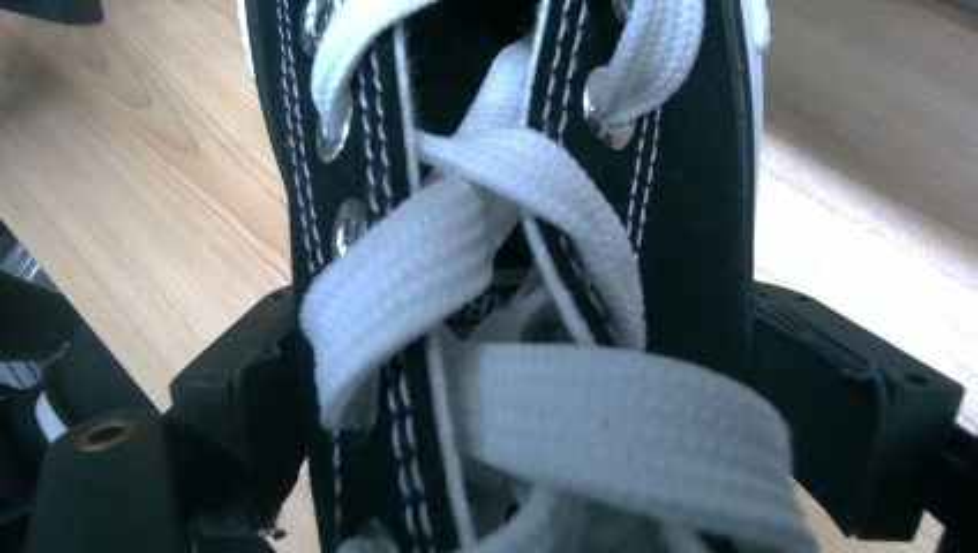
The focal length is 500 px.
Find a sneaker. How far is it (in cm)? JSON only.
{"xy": [515, 139], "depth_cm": 5.8}
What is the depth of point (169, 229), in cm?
23.1
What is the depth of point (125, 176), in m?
0.242
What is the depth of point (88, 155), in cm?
25.1
